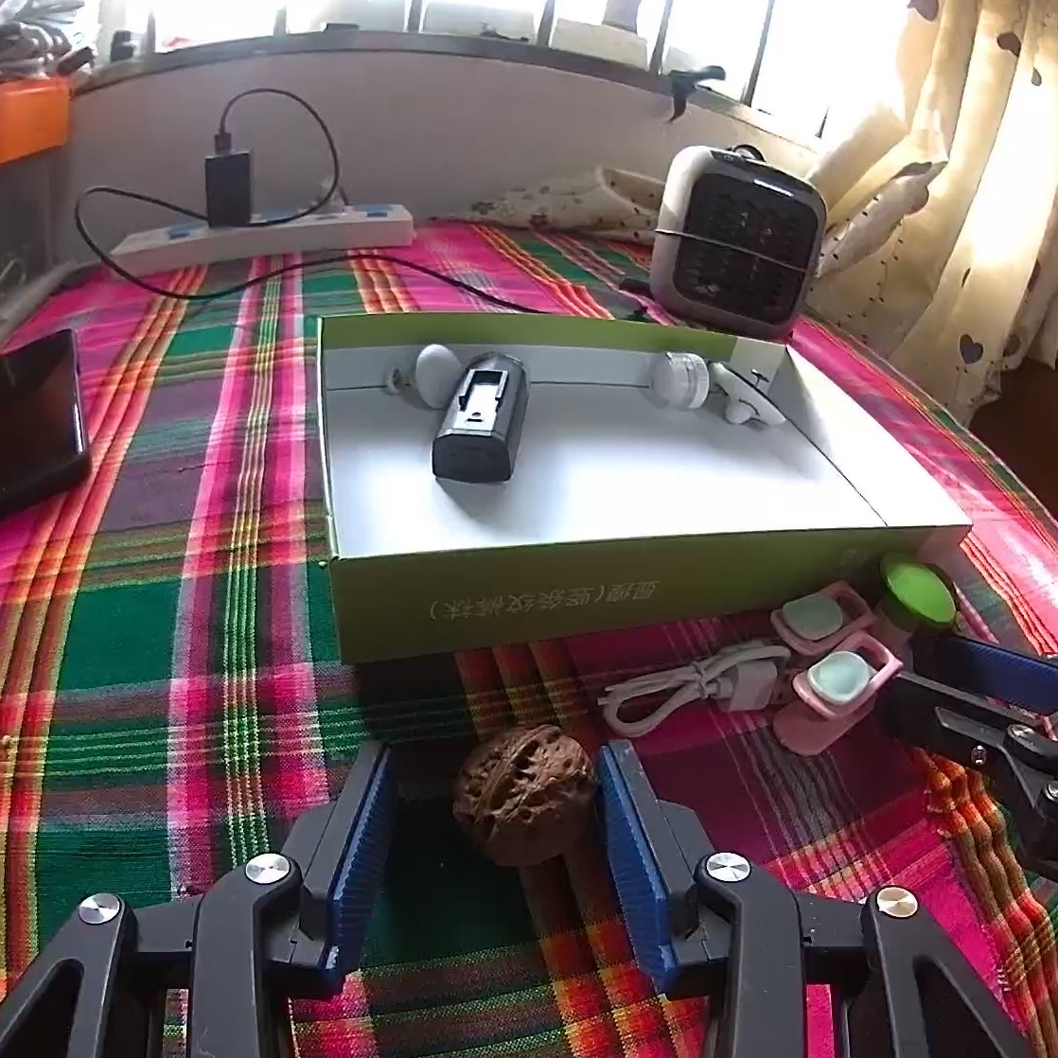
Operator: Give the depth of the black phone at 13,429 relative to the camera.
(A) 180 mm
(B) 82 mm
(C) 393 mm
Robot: (A) 180 mm
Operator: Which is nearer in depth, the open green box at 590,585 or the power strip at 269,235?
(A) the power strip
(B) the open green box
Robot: (B) the open green box
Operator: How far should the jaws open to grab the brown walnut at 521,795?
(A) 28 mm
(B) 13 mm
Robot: (A) 28 mm
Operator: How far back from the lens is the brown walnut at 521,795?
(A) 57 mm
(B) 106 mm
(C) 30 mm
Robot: (B) 106 mm
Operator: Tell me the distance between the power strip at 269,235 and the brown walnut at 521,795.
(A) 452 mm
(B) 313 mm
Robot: (A) 452 mm
